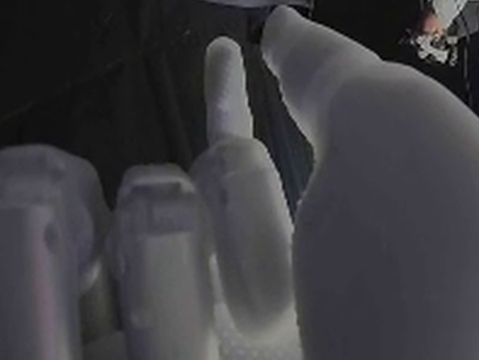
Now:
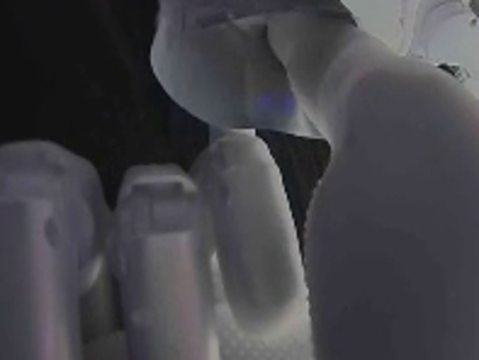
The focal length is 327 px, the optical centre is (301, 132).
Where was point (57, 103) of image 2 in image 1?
[23, 2]
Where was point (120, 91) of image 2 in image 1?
out of view
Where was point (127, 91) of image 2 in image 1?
out of view
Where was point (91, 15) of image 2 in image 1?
out of view
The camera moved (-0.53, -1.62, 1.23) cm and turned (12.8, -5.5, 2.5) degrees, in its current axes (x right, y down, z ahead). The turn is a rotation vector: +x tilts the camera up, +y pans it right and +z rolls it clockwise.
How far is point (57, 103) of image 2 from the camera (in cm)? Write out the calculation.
In image 1: (23, 2)
Lens distortion: too large to triangulate
Depth ~ 56.4 cm
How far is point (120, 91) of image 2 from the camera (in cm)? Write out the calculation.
In image 1: out of view, so can't triangulate
Depth ~ 74.9 cm
